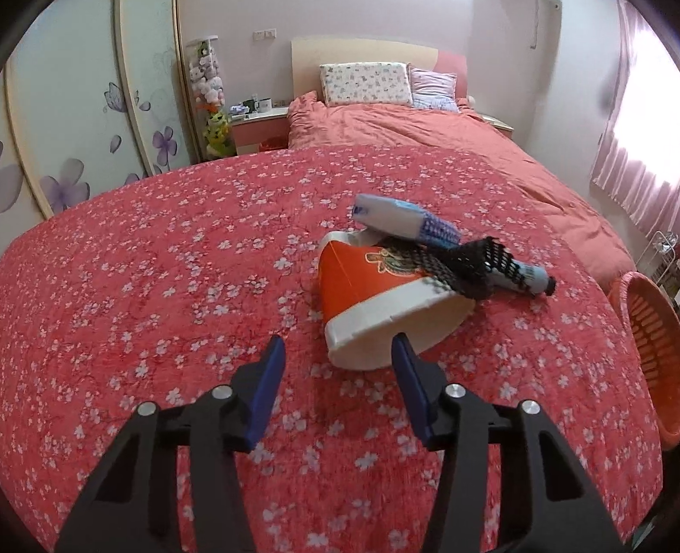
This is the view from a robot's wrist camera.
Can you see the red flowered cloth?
Yes
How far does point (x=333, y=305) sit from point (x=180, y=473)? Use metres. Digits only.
0.132
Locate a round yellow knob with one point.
No round yellow knob in view
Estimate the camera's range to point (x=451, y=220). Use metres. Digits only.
0.247
